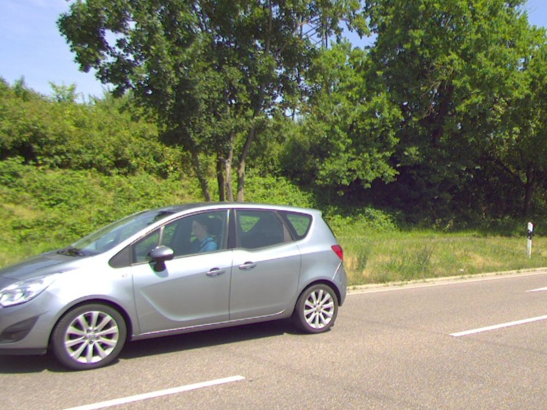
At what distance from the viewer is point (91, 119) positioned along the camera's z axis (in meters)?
24.6

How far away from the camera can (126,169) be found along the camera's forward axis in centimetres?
2307

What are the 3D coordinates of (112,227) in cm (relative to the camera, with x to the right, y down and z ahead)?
(-190, 27, 717)

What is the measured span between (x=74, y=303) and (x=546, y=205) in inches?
1501

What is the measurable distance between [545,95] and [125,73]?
19.8 metres

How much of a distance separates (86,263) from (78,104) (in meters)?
21.3

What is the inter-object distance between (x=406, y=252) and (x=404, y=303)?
19.0 ft

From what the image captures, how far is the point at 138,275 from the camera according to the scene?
5895 millimetres

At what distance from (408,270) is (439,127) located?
16.0m

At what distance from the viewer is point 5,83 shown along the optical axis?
77.4 feet

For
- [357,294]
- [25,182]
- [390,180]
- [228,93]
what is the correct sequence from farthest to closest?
[390,180] > [25,182] > [228,93] > [357,294]

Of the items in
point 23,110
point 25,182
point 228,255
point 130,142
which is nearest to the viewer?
point 228,255

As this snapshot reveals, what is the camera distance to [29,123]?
67.7 feet

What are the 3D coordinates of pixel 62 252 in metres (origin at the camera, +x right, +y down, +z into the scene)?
(-2.35, 0.52, 6.84)

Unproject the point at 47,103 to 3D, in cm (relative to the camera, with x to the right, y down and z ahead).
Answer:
(-906, -401, 2482)

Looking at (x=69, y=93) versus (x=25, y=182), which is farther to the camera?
(x=69, y=93)

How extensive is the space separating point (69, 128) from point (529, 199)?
25.6m

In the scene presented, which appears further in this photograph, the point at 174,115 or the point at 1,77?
the point at 1,77

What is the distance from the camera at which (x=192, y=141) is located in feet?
39.1

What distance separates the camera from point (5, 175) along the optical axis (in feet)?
63.2

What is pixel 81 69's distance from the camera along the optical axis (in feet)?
38.1

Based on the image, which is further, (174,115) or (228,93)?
(228,93)

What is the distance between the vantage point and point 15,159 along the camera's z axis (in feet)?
64.5
